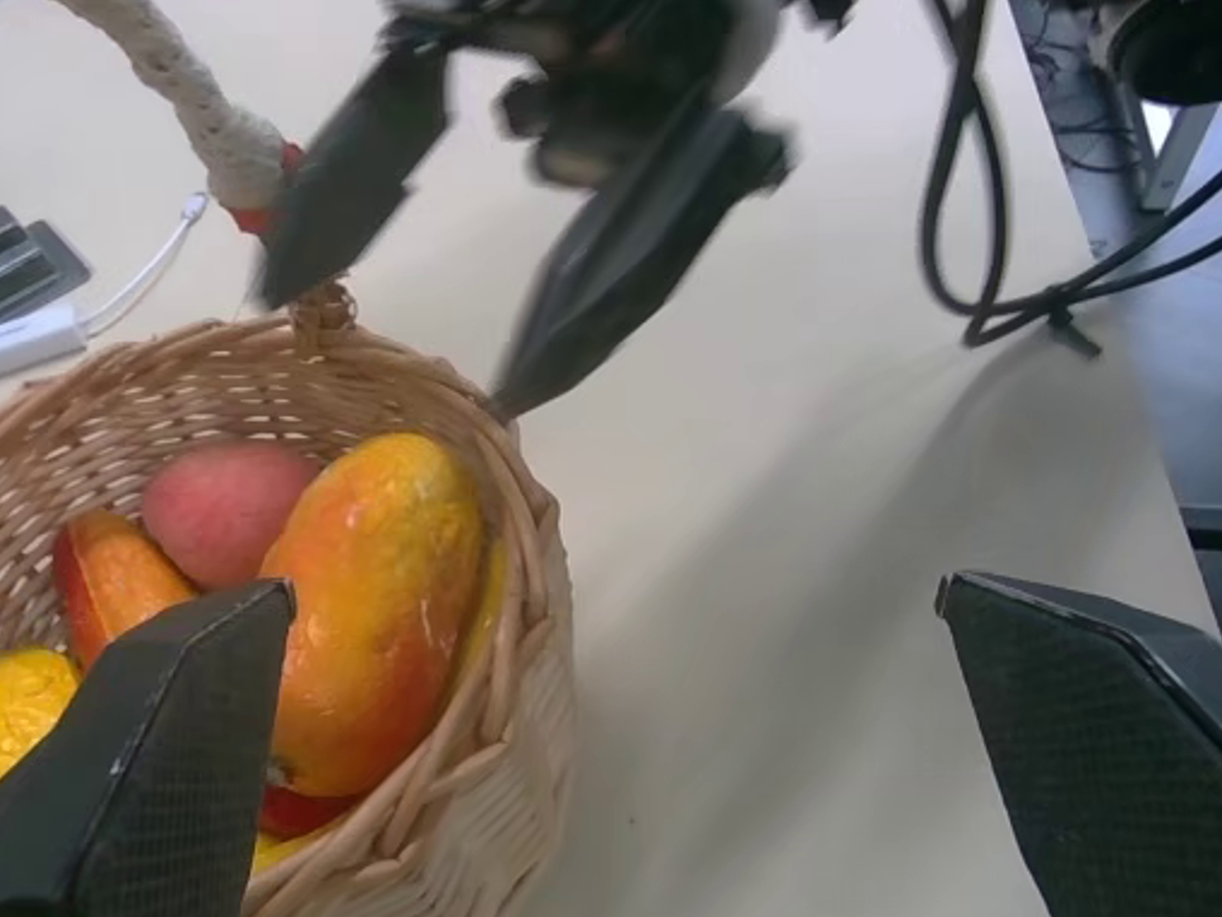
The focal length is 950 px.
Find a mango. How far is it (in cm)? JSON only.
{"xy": [378, 547], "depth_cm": 24.3}
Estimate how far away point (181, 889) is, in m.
0.070
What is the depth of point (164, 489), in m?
0.291
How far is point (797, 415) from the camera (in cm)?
36.4
